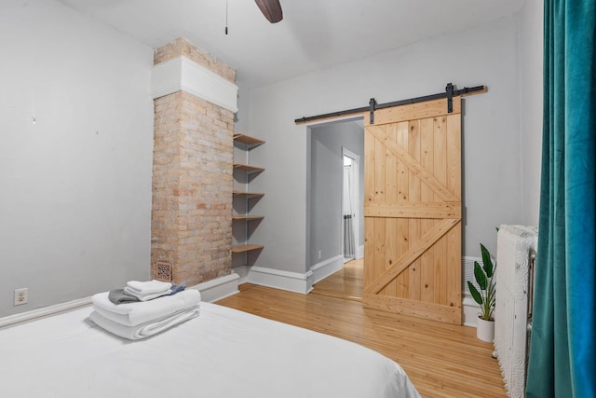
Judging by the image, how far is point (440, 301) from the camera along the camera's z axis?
2.83 metres

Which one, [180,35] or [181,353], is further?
[180,35]

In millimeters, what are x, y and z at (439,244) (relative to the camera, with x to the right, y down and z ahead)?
(1492, 483, 2869)

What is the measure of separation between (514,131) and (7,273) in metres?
4.60

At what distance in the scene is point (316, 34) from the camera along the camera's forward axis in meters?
2.97

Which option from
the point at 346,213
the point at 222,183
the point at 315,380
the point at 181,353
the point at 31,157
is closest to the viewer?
the point at 315,380

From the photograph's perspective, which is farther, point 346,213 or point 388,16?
point 346,213

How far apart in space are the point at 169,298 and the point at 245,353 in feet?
1.79

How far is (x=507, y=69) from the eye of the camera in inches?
105

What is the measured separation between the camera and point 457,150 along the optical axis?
280 centimetres

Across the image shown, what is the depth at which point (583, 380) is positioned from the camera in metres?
0.74

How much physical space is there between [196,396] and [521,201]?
121 inches

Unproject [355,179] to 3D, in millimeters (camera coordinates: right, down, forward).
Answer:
(1279, -437, 6059)

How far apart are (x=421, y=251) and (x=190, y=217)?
259cm

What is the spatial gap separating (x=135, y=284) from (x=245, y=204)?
292 centimetres

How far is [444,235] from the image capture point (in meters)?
2.84

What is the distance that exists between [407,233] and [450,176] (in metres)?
0.75

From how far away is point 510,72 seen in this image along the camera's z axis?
2.64 m

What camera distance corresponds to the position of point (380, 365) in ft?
3.32

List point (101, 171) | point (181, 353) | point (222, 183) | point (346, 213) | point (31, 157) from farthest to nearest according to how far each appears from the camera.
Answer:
point (346, 213) → point (222, 183) → point (101, 171) → point (31, 157) → point (181, 353)

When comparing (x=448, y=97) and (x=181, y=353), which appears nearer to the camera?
(x=181, y=353)

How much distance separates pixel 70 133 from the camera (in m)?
2.53

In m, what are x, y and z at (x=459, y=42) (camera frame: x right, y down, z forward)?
(1.71, -1.66, 2.88)
